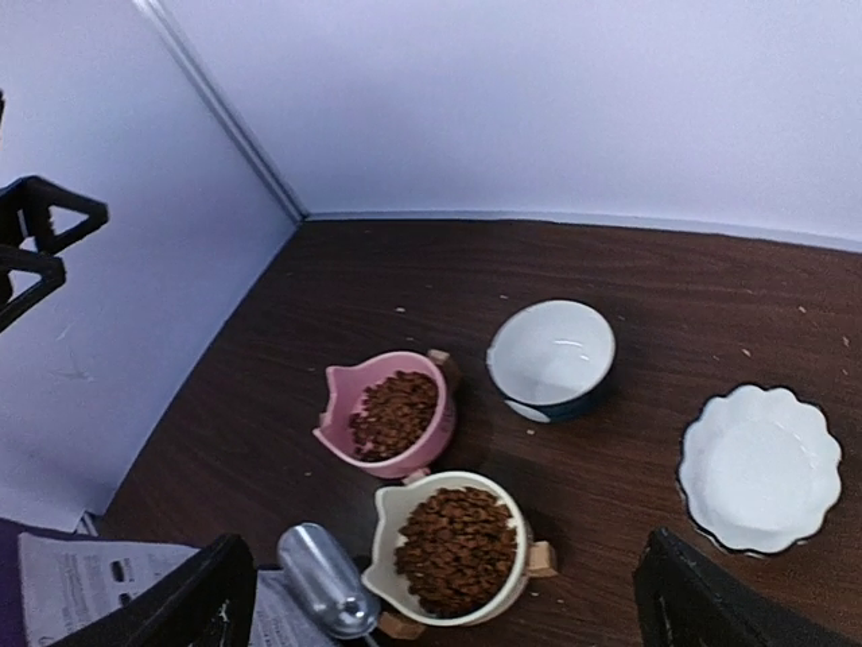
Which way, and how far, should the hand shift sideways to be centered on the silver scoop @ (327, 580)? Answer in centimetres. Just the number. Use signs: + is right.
-10.0
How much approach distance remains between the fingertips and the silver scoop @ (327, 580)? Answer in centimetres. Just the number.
17.0
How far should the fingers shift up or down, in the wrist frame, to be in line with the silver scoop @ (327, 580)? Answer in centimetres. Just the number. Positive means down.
26.9
